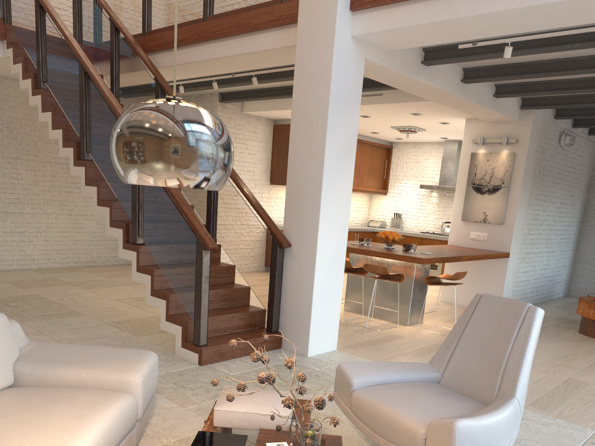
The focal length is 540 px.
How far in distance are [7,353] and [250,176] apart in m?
7.47

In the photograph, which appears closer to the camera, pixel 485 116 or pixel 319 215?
pixel 319 215

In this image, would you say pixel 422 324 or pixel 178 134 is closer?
pixel 178 134

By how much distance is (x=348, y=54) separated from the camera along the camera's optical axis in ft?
16.5

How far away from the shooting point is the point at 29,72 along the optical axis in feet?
22.2

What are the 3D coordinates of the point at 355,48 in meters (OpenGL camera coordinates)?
(0.51, 1.50, -5.08)

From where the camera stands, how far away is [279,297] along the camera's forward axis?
5.23 meters

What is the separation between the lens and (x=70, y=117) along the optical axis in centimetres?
607

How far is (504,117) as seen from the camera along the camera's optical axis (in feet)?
25.4

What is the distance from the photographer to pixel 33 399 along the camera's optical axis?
8.23ft

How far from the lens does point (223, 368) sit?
14.7ft

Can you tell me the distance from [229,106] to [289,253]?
5056mm

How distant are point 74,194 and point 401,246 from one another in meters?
5.54

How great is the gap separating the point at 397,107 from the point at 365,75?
7.54ft

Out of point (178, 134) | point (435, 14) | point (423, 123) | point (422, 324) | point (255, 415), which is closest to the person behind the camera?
point (178, 134)

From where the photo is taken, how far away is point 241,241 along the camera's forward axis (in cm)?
555

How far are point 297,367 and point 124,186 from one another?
2445 millimetres

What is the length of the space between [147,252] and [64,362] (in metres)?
2.35

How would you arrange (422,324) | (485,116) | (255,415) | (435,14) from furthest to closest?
(485,116) → (422,324) → (435,14) → (255,415)

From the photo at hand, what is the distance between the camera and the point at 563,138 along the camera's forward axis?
8.68m

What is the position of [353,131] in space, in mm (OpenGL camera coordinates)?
(510, 820, -5173)

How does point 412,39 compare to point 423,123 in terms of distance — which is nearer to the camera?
point 412,39

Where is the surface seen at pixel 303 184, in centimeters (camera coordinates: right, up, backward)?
(5, 34, -507)
